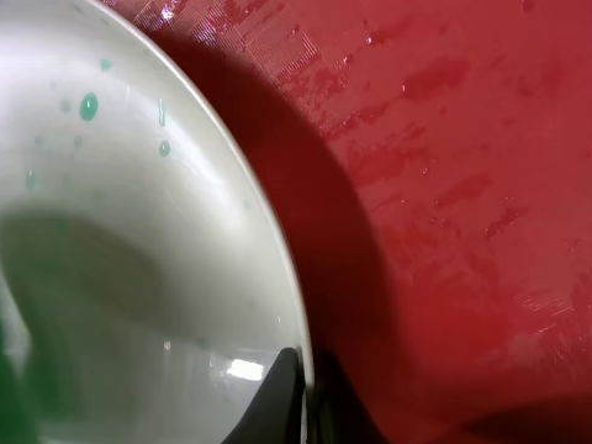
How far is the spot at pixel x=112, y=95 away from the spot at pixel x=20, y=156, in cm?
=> 3.7cm
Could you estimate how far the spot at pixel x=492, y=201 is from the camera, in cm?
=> 7.9cm
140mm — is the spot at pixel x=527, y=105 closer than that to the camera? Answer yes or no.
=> yes
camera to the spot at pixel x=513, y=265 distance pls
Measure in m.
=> 0.080m
